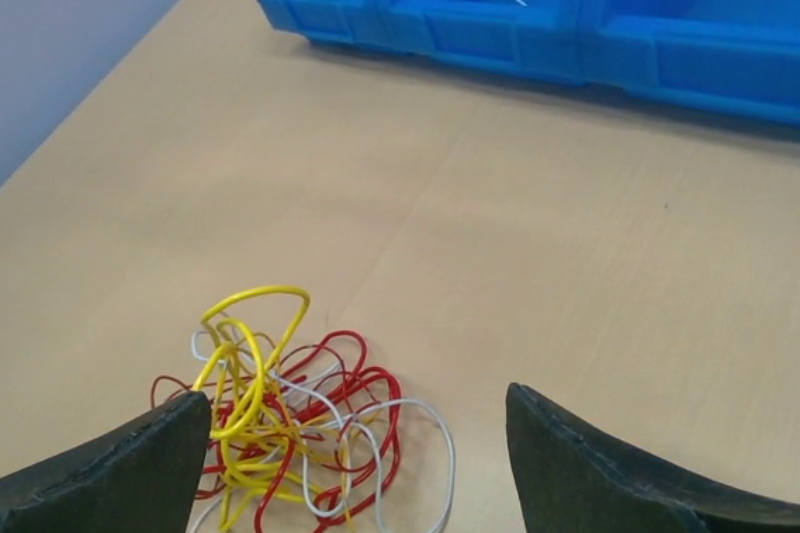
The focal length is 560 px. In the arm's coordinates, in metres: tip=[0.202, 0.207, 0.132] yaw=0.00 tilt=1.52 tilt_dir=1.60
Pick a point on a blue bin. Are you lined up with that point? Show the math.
Blue bin: pixel (733, 51)
Where the gripper would land if lowered vertically: (468, 525)
Error right in the picture ~ 0.156 m
Error up in the picture ~ 0.173 m
Picture right, in the arm's axes = (cos(yaw), sin(yaw)) = (cos(0.00), sin(0.00)) = (1.000, 0.000)
Picture up, in the arm's axes = (-sin(yaw), cos(yaw)) = (0.000, 1.000)
Move = error right * picture right + error up * picture up = 0.156 * (1.000, 0.000) + 0.173 * (0.000, 1.000) = (0.156, 0.173) m
Target = tip + move = (0.202, 0.207) + (0.156, 0.173) = (0.358, 0.380) m
Distance to move = sqrt(0.156**2 + 0.173**2) = 0.233 m
Lined up (within 0.02 m)? 0.233 >= 0.02, so no
